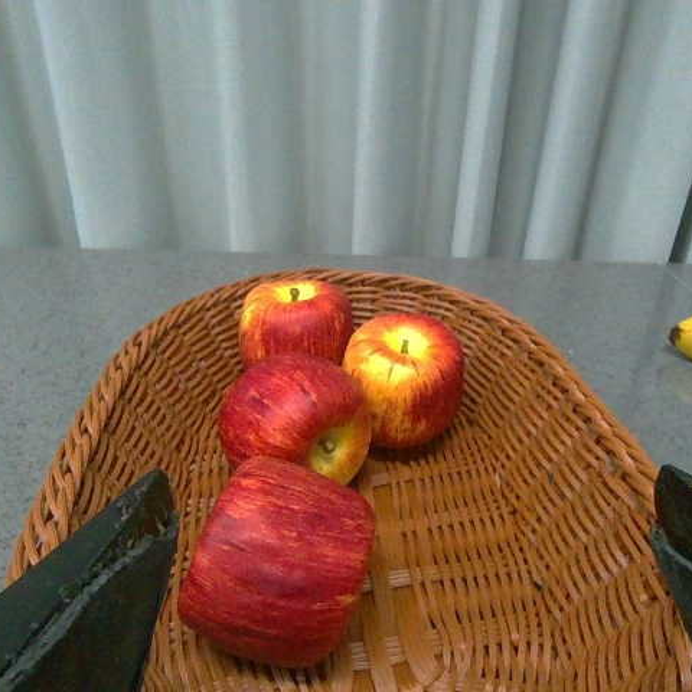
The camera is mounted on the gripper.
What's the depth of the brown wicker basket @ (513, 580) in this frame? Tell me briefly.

24.9 cm.

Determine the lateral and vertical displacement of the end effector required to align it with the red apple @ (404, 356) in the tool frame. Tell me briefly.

It's 1.8 cm to the right and 7.7 cm down.

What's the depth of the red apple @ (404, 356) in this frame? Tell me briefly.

29.1 cm.

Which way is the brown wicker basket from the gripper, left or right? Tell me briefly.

The brown wicker basket? right.

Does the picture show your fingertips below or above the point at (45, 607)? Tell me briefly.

In the picture, the fingertips are above the point at (45, 607).

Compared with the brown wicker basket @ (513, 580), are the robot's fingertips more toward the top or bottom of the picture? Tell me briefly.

The robot's fingertips are nearer the top of the picture than the brown wicker basket @ (513, 580).

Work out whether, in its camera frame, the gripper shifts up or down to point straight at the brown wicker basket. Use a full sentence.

It has to go down to point at the brown wicker basket.

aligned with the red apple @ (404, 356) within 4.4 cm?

No.

